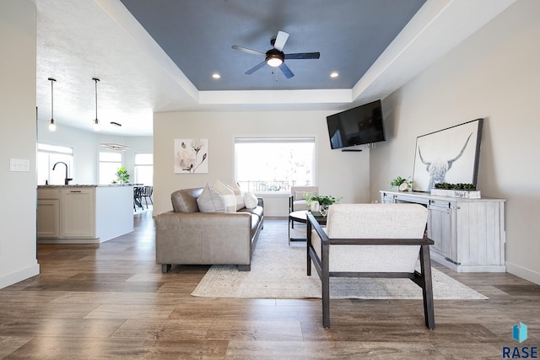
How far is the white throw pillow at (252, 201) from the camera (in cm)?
421.1
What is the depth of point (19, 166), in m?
2.235
